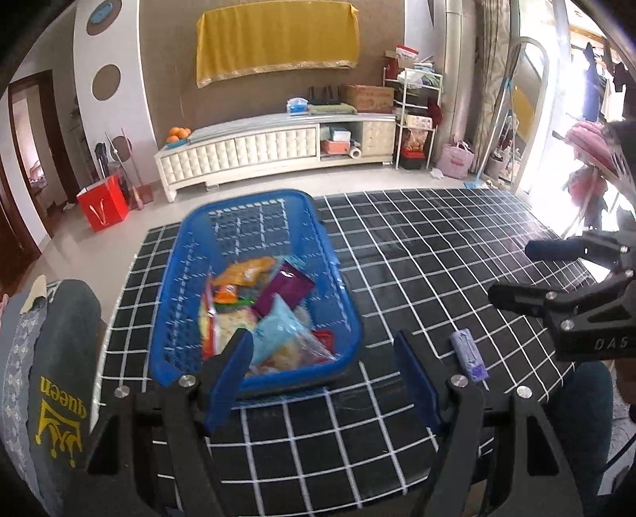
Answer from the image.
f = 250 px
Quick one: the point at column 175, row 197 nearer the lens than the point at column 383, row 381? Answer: No.
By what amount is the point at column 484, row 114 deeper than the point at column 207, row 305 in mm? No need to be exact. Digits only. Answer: 1125
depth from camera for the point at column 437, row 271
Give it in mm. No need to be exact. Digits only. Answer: 388
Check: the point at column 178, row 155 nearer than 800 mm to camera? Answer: No.
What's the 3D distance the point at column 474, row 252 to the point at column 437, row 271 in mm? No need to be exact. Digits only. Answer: 121
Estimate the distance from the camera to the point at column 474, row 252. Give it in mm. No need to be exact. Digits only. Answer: 423
